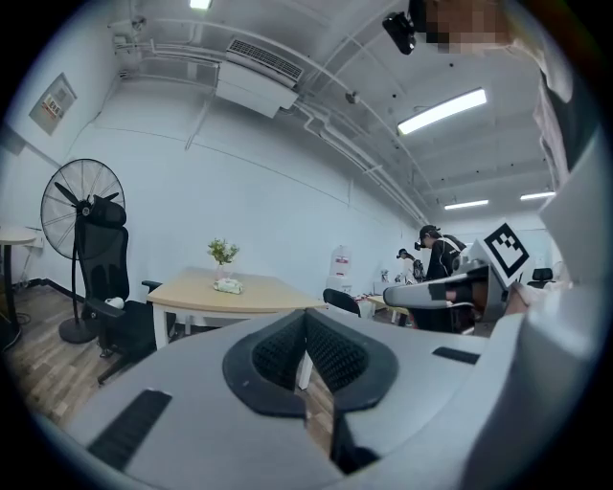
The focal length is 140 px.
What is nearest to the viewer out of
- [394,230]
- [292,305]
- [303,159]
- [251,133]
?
[292,305]

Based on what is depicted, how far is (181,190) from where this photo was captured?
47.81 inches

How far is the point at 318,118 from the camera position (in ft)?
5.167

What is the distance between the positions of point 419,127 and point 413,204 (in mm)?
2255

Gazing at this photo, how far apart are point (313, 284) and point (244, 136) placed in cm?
229.5

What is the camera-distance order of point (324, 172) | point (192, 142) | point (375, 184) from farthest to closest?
point (375, 184), point (324, 172), point (192, 142)

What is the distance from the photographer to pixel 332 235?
7.569 ft

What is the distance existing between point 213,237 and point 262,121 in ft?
5.961

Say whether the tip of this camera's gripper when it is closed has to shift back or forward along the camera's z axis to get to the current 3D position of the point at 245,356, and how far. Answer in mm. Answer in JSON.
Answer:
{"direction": "back", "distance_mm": 58}

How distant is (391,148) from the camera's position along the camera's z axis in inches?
107.23

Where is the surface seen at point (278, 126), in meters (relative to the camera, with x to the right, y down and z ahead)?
(-0.421, -1.783, 1.851)

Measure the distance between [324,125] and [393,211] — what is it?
300.6cm

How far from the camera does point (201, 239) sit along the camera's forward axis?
133.3 centimetres

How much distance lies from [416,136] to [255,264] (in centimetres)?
384.3

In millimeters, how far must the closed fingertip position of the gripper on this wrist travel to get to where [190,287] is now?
905

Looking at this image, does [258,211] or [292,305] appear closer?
[292,305]

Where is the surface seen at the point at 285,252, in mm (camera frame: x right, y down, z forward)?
(-257, 126, 1855)

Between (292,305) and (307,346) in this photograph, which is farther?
(292,305)

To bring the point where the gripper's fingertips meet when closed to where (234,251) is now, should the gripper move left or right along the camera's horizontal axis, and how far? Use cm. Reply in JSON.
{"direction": "left", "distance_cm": 56.8}

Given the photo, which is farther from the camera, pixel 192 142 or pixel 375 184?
pixel 375 184

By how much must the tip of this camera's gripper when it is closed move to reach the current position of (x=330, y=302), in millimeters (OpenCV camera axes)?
(244, 553, 1261)

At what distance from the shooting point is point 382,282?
289.6cm

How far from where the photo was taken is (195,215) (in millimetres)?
1304

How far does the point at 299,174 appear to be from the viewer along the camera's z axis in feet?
6.628

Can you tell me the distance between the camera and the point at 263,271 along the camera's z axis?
1.686 m

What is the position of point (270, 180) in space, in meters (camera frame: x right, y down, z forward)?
(-0.459, -0.815, 1.777)

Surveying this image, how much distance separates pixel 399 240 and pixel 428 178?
203.7 centimetres
